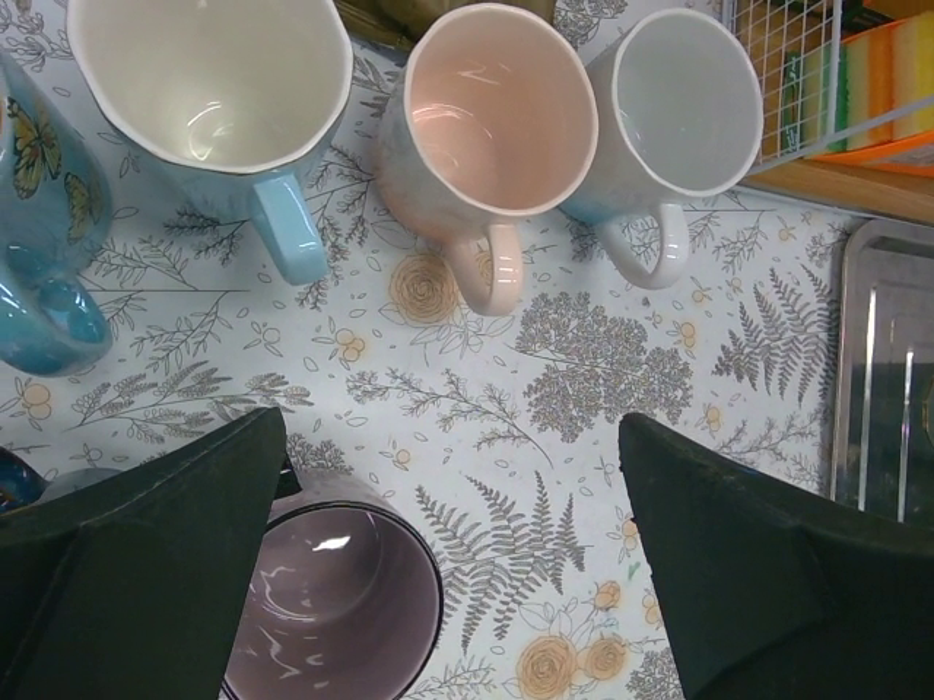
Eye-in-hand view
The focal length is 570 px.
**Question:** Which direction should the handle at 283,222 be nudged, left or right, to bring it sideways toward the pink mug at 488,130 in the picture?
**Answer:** right

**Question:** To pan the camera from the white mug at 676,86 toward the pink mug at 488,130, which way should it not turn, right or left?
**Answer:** right

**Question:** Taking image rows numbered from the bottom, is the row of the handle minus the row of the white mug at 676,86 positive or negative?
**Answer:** negative

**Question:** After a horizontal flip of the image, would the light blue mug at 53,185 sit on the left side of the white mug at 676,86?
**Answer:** no

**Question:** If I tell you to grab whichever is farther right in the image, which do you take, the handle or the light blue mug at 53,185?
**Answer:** the handle

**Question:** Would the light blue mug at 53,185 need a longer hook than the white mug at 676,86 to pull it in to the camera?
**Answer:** no

